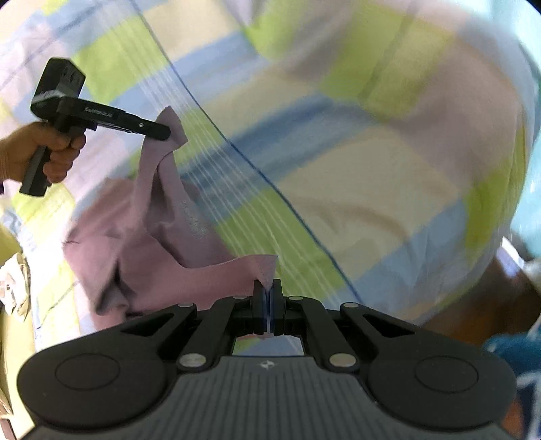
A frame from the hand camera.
(1) At what distance from the camera does pixel (393, 204) appear? Use cm. Answer in JSON.
Solution: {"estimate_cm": 24.2}
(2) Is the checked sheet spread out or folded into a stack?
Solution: The checked sheet is spread out.
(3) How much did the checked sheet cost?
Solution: Can't tell from the photo.
(4) Does the camera see the spot at pixel (479, 305) from a shorter distance than pixel (396, 138)? Answer in JSON.
Solution: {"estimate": true}
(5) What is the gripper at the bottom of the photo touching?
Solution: It is touching the end of a dark greyish cloth.
(6) I need to know: is pixel (219, 140) over 18 cm from the camera? Answer in JSON.
Solution: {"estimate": true}
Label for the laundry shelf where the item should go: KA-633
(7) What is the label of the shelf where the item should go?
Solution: KA-633
